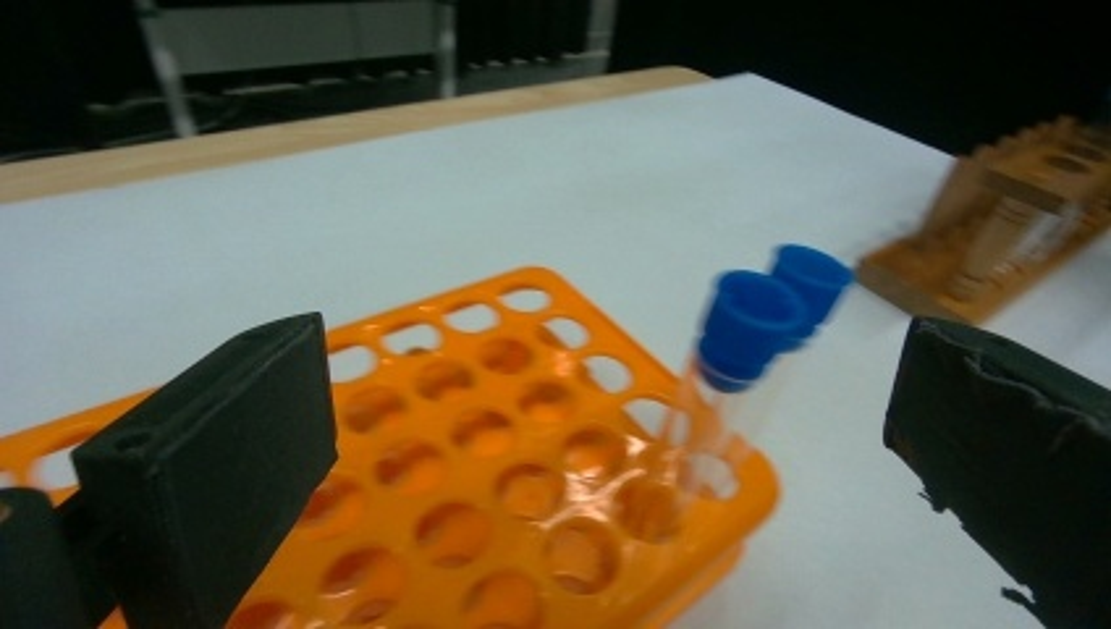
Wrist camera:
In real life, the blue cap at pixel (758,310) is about 0.023 meters long.
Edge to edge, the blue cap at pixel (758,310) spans 0.015 meters.
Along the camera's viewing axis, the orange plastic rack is 0.141 meters out.
